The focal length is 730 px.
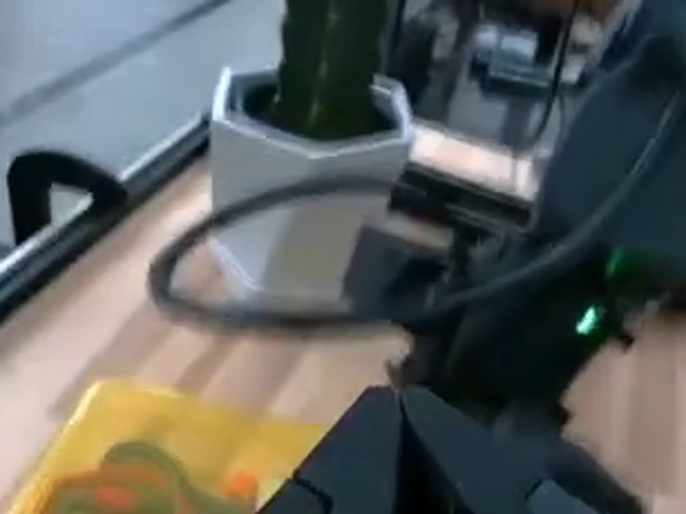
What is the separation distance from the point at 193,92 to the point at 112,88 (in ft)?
0.922

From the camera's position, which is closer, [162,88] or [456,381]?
[456,381]

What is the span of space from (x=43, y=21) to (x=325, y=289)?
2883mm

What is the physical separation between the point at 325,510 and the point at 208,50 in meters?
3.095

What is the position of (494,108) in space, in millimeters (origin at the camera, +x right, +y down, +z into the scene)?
(553, -539, 2672)

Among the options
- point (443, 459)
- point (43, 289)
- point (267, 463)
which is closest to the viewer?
point (443, 459)

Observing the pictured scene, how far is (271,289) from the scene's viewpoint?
1.680 ft

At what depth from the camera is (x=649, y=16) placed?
27.5cm

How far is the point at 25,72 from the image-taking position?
2.589m

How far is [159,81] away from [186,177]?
218.7 centimetres

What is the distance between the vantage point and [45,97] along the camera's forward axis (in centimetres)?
248.0

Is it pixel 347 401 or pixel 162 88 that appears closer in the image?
pixel 347 401

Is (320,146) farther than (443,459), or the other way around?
(320,146)

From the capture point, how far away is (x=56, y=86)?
8.365 feet

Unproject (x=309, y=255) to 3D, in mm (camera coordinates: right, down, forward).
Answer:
(-23, 0, 496)

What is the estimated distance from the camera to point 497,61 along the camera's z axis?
2693 mm

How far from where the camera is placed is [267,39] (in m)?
3.170

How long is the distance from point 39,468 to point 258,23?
3.126 meters

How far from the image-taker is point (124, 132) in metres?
2.371

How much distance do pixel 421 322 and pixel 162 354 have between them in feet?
0.763

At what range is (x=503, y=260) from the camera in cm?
28.7

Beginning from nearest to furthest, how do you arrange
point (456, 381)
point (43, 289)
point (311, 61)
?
point (456, 381) < point (311, 61) < point (43, 289)

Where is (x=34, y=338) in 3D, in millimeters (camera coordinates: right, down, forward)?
(-200, 53, 466)
